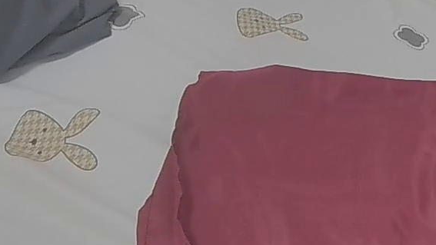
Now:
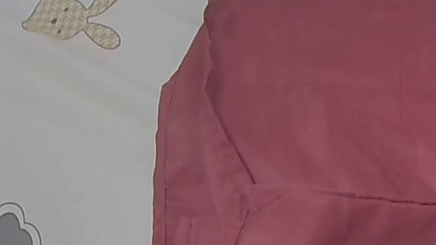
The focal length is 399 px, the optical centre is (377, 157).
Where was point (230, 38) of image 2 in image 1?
[197, 158]
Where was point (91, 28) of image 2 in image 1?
[69, 149]
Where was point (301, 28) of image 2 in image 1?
[262, 142]
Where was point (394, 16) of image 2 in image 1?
[348, 120]
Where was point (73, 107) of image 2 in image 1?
[58, 230]
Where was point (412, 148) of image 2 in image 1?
out of view
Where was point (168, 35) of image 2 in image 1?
[140, 155]
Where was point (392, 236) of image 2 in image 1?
out of view
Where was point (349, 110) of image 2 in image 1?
[309, 221]
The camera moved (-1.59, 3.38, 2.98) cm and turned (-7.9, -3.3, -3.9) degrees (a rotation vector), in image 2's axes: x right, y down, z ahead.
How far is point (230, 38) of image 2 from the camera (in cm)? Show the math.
Match in image 1: (197, 158)
Lens distortion: too large to triangulate
Depth ≈ 25.6 cm
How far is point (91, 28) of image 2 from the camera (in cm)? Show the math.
Match in image 1: (69, 149)
Lens distortion: too large to triangulate
Depth ≈ 24.1 cm
